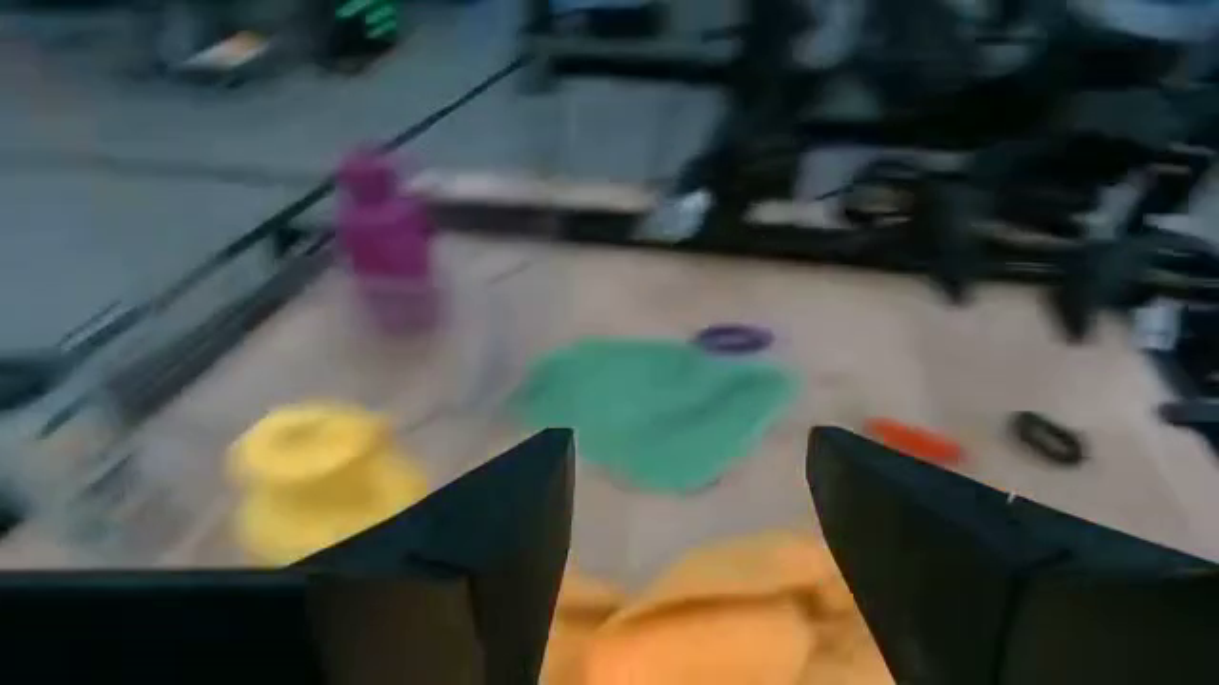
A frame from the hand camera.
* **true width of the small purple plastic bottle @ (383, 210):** 2.9 in
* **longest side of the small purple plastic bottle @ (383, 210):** 6.0 in
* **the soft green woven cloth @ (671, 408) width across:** 7.7 in
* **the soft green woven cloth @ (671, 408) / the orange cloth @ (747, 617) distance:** 7.7 in
